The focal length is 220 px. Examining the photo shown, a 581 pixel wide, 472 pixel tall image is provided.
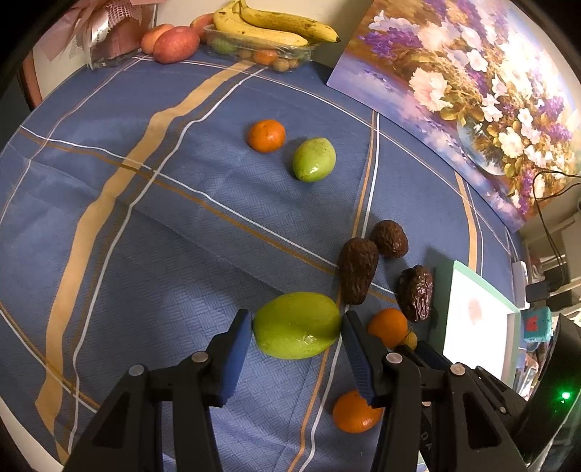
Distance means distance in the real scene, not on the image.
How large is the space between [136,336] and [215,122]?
210mm

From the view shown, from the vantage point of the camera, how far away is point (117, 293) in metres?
0.125

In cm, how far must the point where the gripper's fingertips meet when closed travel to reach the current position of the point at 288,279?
4.3

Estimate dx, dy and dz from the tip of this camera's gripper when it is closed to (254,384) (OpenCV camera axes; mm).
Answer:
(-28, 59, 9)

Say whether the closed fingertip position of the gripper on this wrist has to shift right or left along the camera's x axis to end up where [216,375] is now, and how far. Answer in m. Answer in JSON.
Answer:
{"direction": "left", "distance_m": 0.027}

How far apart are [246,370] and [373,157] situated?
261 millimetres

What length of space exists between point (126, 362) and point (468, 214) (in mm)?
474

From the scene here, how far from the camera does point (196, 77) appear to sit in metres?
0.210

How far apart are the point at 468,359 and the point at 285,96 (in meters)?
0.426

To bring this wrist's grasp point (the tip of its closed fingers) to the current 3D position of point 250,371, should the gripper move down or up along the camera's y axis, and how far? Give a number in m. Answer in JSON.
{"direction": "down", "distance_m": 0.049}

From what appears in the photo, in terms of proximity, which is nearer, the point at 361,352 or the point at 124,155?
the point at 361,352

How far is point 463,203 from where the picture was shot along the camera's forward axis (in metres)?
0.291

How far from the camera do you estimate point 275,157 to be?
200mm

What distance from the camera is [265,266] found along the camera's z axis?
0.551ft

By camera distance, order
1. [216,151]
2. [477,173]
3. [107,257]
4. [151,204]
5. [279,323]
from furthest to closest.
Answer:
[477,173], [216,151], [151,204], [107,257], [279,323]

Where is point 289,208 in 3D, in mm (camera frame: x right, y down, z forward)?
(-3, -40, 189)

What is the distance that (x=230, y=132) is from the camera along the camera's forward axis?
193 millimetres

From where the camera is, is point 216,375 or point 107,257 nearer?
point 216,375

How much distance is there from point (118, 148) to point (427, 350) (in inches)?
13.80

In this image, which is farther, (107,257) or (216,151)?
(216,151)

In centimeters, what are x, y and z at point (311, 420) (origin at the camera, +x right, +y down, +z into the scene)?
(1.4, 13.1, 14.0)

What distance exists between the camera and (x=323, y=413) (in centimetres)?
14.5

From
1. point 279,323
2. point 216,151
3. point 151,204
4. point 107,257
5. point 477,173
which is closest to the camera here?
point 279,323

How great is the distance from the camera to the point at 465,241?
0.259 meters

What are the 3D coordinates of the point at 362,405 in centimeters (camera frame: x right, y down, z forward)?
(4.9, 10.8, 12.8)

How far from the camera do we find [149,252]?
142 millimetres

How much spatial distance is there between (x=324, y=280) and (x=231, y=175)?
120 mm
